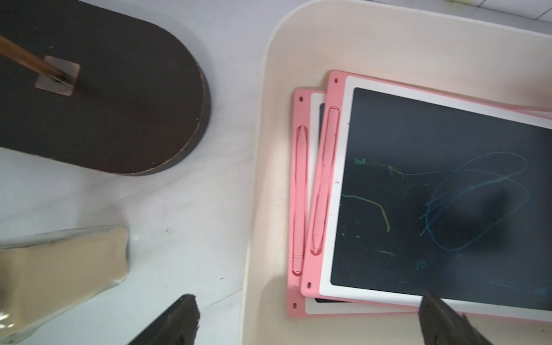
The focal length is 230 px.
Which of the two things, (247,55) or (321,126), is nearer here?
(321,126)

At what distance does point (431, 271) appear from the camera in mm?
185

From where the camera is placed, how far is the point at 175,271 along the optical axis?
7.95 inches

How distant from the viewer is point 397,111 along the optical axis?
0.194 meters

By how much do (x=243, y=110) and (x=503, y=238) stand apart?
0.860ft

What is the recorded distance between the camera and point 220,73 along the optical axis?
0.704ft

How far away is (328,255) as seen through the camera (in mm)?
187

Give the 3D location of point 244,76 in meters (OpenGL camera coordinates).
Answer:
(-0.027, 0.082, -0.214)

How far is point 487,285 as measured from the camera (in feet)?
0.604

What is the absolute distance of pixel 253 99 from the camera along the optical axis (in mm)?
213

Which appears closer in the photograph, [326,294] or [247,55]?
[326,294]

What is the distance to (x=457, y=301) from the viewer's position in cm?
18.4

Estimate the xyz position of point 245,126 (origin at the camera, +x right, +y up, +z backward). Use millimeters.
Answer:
(-26, 39, -211)

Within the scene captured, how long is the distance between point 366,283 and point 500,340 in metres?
0.147

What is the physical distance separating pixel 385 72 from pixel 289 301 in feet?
0.652

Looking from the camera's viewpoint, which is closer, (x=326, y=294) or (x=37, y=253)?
(x=37, y=253)

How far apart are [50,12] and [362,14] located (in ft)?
0.763

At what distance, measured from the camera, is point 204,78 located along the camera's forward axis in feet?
0.667

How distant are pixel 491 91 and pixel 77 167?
364 mm

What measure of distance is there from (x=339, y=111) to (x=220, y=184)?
0.119m

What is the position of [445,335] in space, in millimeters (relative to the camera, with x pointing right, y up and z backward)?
(57, -51, -70)
